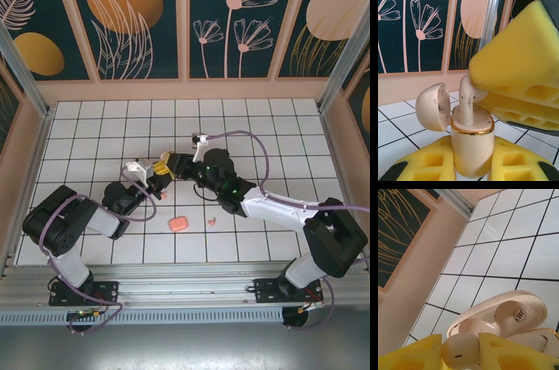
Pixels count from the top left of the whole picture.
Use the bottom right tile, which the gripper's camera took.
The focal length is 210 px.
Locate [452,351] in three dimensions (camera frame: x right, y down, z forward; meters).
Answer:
(-0.007, 0.029, 0.086)

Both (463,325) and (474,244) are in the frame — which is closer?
(463,325)

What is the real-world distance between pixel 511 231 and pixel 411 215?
1.138ft

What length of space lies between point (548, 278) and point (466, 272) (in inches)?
9.25

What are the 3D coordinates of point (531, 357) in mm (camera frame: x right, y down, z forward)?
(21, 25, 71)

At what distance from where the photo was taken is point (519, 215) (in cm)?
51.2

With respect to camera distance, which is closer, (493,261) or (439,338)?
(439,338)

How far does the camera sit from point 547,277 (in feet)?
1.196

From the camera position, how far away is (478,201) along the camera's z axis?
721mm

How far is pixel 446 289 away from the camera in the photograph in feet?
1.905

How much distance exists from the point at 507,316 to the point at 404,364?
0.188ft

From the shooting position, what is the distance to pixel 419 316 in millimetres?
610

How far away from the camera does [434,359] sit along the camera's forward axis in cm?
6.9

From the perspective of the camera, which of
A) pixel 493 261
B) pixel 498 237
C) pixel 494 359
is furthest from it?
pixel 498 237

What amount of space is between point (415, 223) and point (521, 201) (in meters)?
0.344

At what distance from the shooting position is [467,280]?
1.744ft

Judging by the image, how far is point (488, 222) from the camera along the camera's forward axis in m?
0.604

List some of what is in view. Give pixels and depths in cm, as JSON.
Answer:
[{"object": "pale earbud", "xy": [457, 351], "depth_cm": 8.6}]
